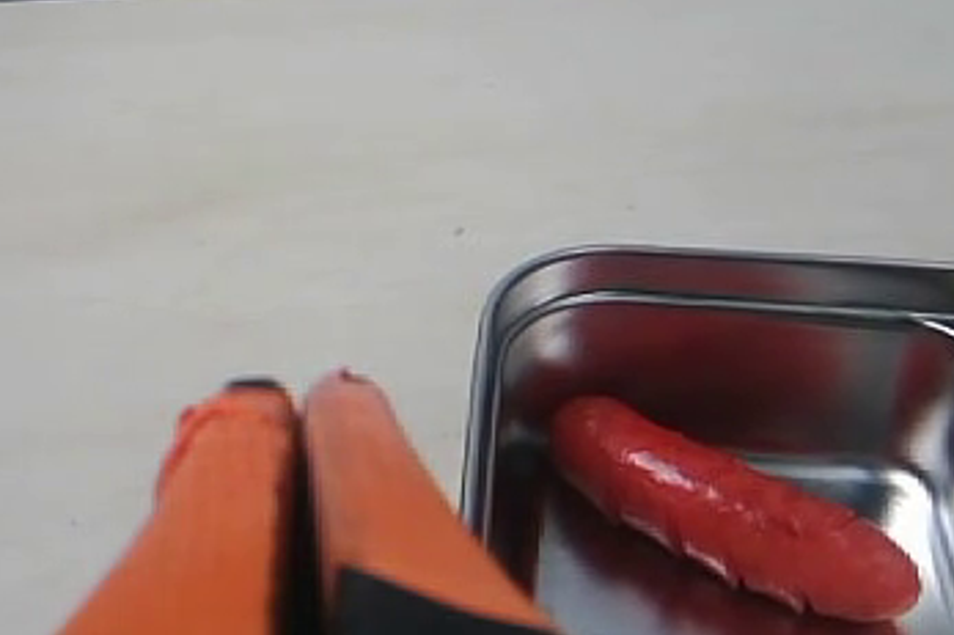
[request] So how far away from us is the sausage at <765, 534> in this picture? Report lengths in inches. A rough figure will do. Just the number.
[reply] 13
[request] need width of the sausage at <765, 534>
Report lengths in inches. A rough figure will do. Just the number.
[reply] 1
